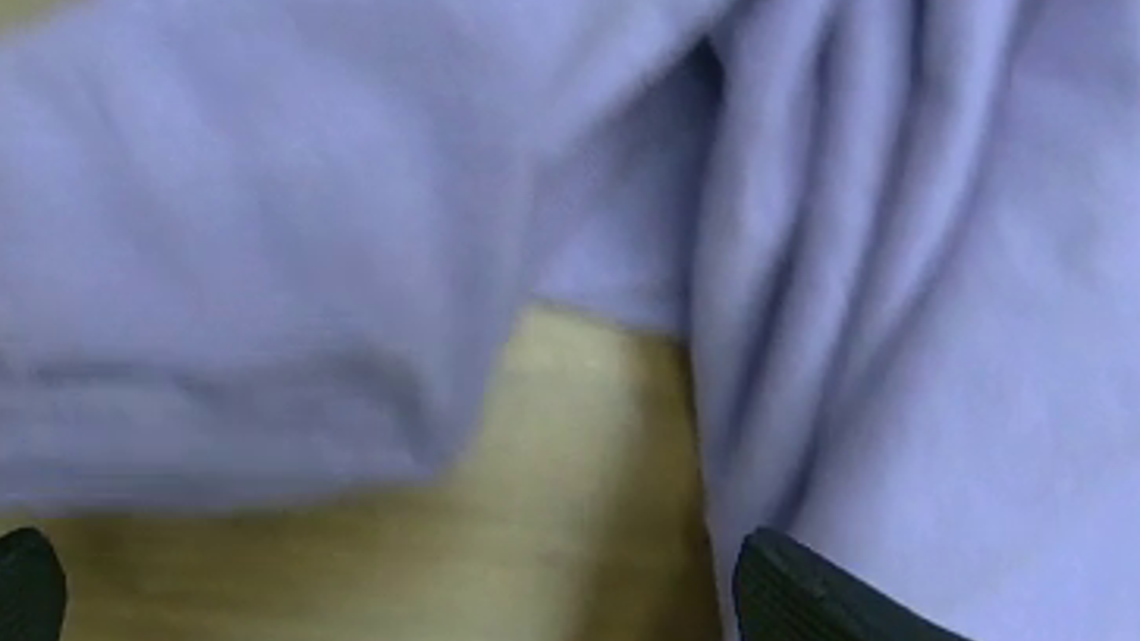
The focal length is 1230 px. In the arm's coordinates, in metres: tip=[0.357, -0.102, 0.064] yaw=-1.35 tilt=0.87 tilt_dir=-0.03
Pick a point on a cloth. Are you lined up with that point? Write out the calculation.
Cloth: pixel (912, 23)
Spot straight below the gripper: (315, 513)
Gap right in the image ≈ 0.081 m
Gap up in the image ≈ 0.073 m
Image right, in the arm's axes = (cos(yaw), sin(yaw)) = (cos(-1.35), sin(-1.35)) = (0.219, -0.976)
Image up, in the arm's axes = (-sin(yaw), cos(yaw)) = (0.976, 0.219)
Move = gap right × image right + gap up × image up = 0.081 × (0.219, -0.976) + 0.073 × (0.976, 0.219) = (0.089, -0.063) m
Target = tip + move = (0.357, -0.102) + (0.089, -0.063) = (0.446, -0.165) m
Distance to move = √(0.089² + (-0.063)²) = 0.109 m
Lined up (within 0.02 m)? 0.109 ≥ 0.02, so no
